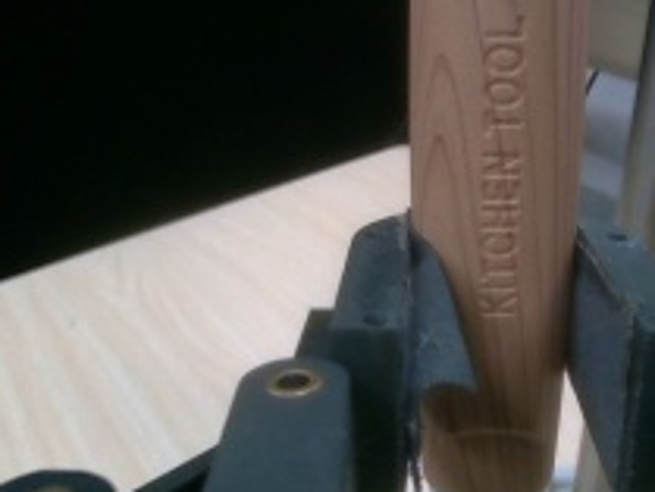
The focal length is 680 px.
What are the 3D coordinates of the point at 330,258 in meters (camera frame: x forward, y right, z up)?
(0.591, 0.005, -0.011)

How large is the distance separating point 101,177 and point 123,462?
801 mm

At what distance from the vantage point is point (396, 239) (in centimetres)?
9.5

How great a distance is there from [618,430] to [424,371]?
2.4cm

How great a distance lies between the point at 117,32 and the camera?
1081mm

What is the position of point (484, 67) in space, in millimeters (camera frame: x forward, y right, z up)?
(83, 20, 22)

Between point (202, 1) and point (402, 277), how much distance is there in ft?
3.802

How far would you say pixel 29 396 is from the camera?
1.593 feet

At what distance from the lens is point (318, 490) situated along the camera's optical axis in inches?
2.26

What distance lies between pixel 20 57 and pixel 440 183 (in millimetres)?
1048

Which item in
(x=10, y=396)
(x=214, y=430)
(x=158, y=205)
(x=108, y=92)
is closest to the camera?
(x=214, y=430)

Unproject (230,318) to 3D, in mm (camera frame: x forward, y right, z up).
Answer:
(536, -71, -55)

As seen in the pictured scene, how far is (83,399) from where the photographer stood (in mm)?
477

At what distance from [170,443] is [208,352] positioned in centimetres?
8.2

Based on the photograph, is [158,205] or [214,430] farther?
[158,205]

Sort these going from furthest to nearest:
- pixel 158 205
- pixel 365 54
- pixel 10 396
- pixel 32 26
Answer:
1. pixel 365 54
2. pixel 158 205
3. pixel 32 26
4. pixel 10 396

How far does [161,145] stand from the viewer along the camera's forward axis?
1200mm

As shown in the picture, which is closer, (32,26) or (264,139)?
(32,26)

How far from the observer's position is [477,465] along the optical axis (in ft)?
0.326

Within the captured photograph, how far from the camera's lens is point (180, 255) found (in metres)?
0.617

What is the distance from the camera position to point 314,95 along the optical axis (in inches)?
53.72

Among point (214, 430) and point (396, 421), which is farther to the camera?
point (214, 430)
